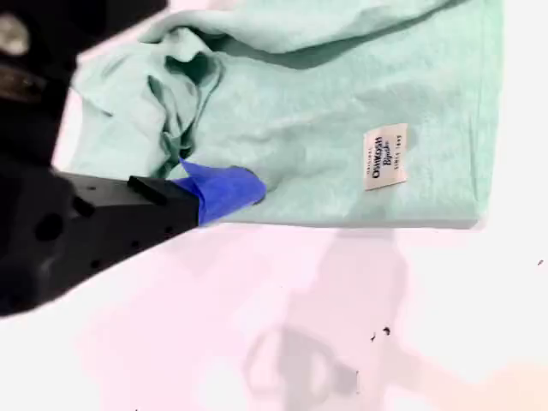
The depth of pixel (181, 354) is 9.0 inches.
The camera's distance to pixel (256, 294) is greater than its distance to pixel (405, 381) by 1.7 inches.
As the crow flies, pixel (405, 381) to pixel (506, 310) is 2.0 inches.
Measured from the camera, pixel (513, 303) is 5.2 inches away.
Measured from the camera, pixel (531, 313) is 5.1 inches away.
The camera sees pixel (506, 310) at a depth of 5.2 inches.
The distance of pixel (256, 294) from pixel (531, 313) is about 4.8 inches.
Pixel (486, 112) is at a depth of 4.9 inches.
